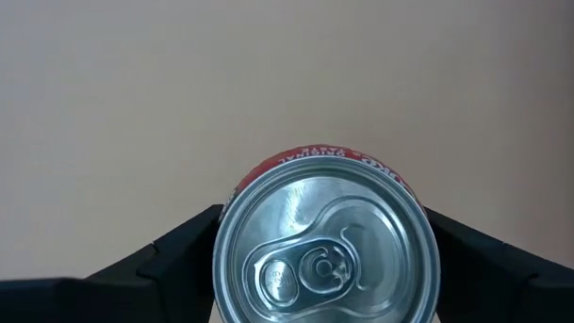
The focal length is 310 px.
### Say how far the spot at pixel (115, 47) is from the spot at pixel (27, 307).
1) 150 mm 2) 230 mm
2)

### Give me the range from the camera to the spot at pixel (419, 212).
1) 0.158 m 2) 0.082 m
2)

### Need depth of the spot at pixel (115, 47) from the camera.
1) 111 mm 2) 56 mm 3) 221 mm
3)

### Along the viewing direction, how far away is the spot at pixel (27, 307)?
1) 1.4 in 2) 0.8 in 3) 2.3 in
1)

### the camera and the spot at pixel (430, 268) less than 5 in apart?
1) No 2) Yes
2)

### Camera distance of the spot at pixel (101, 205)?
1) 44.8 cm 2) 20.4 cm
2)

